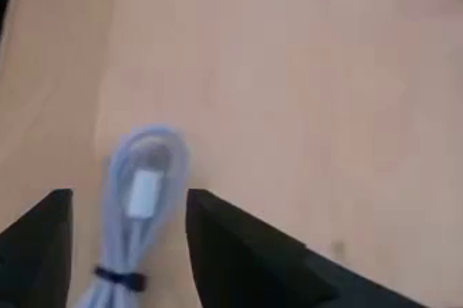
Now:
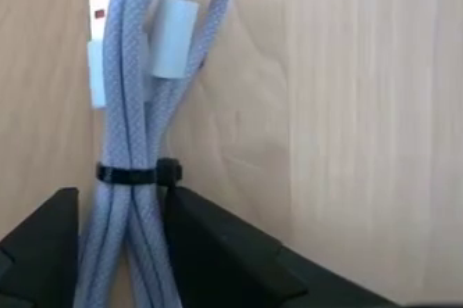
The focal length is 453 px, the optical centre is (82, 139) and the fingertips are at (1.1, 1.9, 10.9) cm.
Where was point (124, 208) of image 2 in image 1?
[106, 299]
